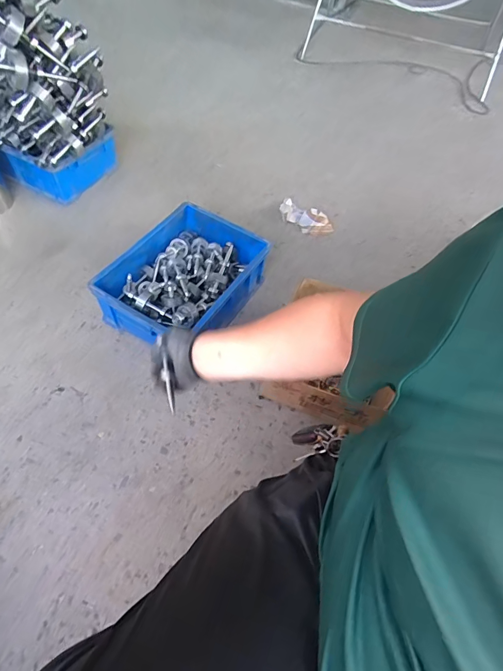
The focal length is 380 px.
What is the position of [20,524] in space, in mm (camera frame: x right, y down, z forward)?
(-454, 373, 750)

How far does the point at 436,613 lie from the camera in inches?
8.29

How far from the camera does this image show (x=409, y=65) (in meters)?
2.31

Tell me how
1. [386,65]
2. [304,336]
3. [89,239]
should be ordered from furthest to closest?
[386,65] > [89,239] > [304,336]

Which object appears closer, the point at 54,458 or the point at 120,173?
the point at 54,458

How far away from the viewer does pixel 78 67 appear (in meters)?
1.00

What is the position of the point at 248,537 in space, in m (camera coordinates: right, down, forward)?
(-0.003, 0.205, 0.387)

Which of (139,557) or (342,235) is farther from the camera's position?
(342,235)

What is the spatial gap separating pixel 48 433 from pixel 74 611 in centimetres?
34.9

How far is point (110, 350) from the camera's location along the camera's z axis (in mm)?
982

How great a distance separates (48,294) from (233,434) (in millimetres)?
669

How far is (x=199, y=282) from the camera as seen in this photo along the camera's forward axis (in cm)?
102.3

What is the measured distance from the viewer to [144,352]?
3.189 ft

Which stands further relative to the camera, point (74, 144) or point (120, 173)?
point (120, 173)

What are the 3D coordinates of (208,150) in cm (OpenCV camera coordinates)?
(-16.8, -72.0, 148.3)

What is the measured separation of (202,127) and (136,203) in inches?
20.58

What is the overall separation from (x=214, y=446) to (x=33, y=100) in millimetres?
954

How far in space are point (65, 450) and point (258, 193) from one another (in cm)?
108.9

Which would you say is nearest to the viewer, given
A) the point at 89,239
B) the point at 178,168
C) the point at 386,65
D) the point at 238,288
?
the point at 238,288

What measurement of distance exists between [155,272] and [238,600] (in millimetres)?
833

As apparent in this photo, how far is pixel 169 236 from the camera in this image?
3.592 ft

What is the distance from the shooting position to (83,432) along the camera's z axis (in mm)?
849

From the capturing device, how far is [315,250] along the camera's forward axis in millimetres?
1324
